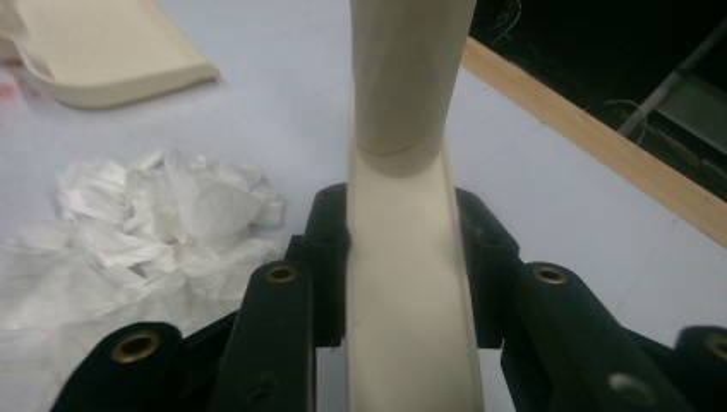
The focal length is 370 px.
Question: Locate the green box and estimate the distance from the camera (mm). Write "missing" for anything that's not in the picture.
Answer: missing

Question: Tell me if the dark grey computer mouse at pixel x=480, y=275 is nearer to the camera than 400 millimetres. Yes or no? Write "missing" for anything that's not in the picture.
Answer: missing

